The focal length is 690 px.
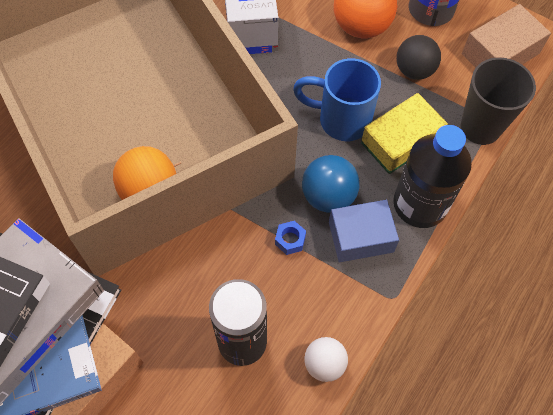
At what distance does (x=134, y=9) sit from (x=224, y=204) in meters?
0.335

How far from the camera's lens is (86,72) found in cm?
89.9

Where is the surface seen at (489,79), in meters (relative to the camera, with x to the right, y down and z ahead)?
(0.257, -0.154, 0.828)

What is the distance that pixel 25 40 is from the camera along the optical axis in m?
0.920

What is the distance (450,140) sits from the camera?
0.687 metres

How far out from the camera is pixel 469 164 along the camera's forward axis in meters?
0.723

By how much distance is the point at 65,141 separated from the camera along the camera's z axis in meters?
0.854

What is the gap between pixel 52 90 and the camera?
886 mm

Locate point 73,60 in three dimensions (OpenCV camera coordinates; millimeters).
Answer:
(-268, -194, 906)

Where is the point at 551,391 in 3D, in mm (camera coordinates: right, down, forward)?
(657, 439, 1656)

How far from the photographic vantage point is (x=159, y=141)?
855 mm

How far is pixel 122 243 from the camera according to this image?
0.746m

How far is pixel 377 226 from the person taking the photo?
0.771 meters
